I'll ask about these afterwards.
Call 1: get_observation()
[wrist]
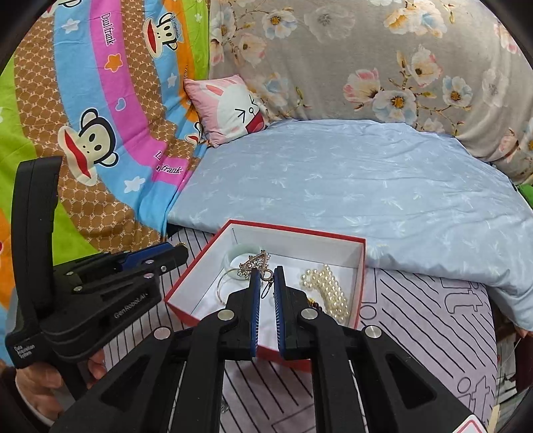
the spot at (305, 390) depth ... 18 centimeters
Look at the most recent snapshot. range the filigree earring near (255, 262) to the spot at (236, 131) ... 71 centimeters
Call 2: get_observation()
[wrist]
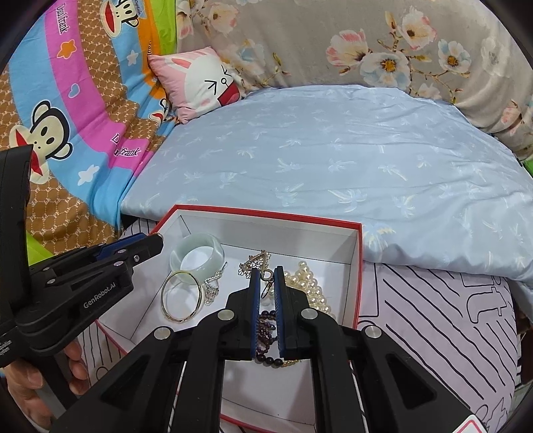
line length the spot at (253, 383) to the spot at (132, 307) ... 16 centimeters
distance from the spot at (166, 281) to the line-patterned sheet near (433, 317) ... 32 centimeters
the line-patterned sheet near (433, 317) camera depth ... 15 centimeters
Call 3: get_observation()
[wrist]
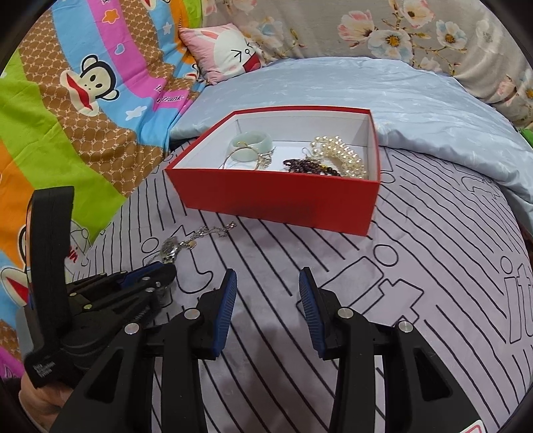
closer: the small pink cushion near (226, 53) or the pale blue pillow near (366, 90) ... the pale blue pillow
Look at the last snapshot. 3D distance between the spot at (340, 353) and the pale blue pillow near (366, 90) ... 56 centimeters
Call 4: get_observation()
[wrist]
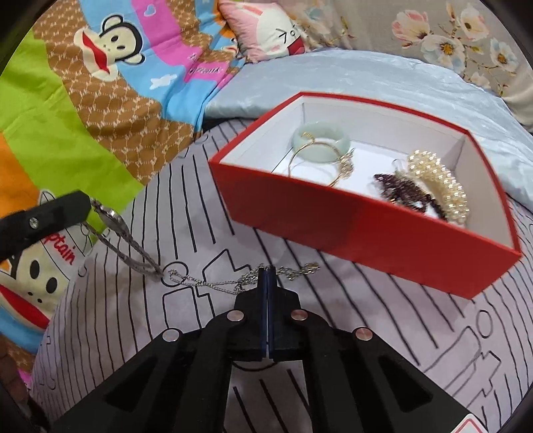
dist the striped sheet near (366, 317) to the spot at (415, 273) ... 5 centimeters
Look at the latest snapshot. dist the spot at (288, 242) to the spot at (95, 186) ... 30 centimeters
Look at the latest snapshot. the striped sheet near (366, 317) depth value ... 11 centimeters
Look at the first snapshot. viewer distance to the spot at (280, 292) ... 10 centimeters
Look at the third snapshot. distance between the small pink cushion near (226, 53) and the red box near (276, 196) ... 88 centimeters
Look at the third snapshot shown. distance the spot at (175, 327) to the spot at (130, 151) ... 49 centimeters
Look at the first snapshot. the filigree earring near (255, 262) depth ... 34 centimeters
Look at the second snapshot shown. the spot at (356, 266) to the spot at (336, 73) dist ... 87 centimeters
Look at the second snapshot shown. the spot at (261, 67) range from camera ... 74 centimeters
